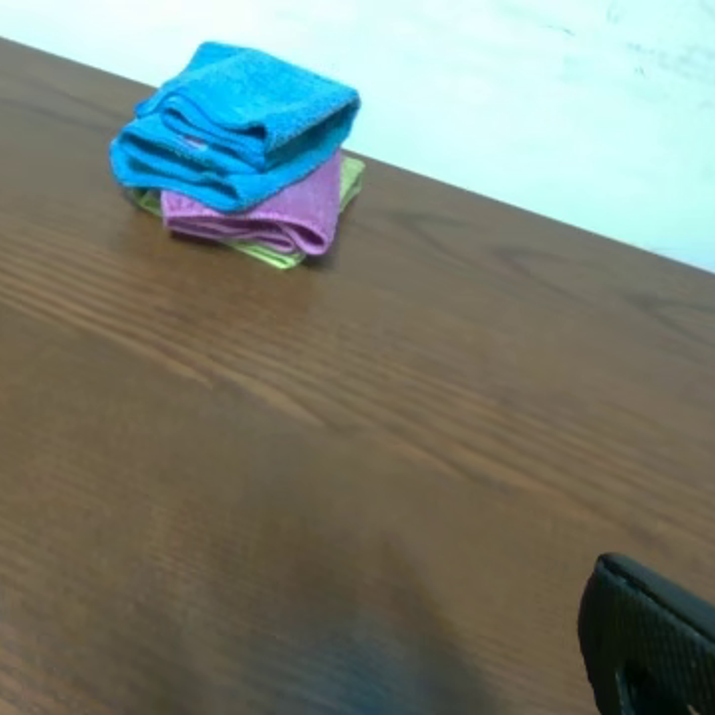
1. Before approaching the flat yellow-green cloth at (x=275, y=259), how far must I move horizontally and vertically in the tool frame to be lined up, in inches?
You'd move 0.2 inches to the left and 2.3 inches down.
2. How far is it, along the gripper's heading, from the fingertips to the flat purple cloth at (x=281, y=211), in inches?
Something like 12.8 inches.
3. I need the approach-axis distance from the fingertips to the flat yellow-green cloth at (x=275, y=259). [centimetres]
Something like 34.7 centimetres.
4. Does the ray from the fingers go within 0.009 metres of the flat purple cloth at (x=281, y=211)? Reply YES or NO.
NO.
